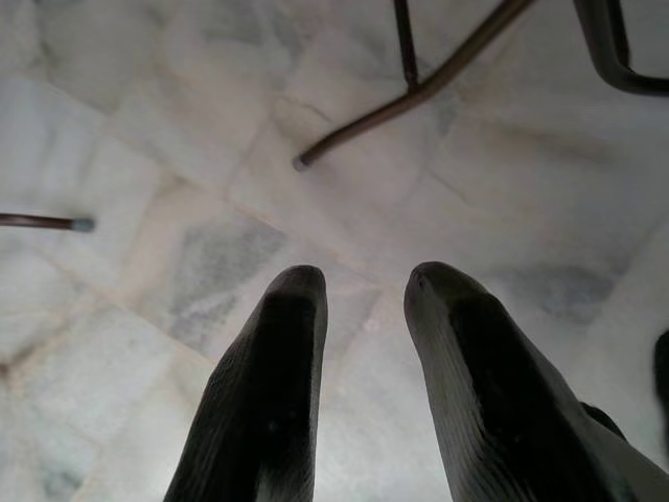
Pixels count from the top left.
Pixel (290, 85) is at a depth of 754 mm.
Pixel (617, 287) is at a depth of 596 mm.
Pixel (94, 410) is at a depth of 747 mm.
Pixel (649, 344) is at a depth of 582 mm.
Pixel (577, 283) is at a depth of 606 mm.
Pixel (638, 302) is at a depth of 589 mm.
